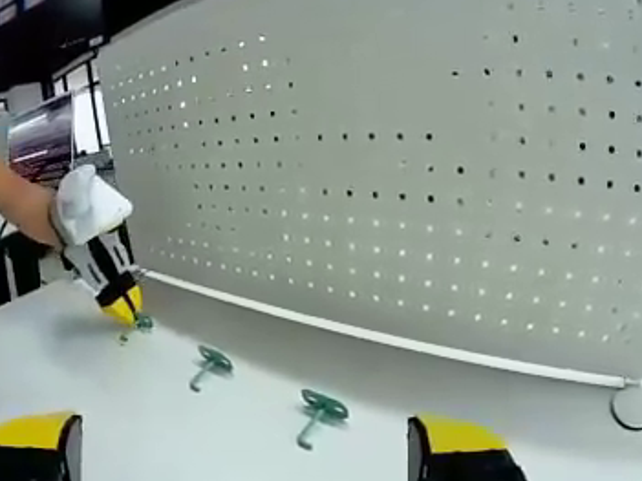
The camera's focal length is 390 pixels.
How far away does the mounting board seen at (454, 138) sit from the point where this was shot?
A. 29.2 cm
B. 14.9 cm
A
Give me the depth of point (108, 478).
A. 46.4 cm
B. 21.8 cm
B
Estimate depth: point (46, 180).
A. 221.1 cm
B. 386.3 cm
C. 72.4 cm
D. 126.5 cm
C
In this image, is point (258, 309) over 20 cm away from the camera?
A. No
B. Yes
B
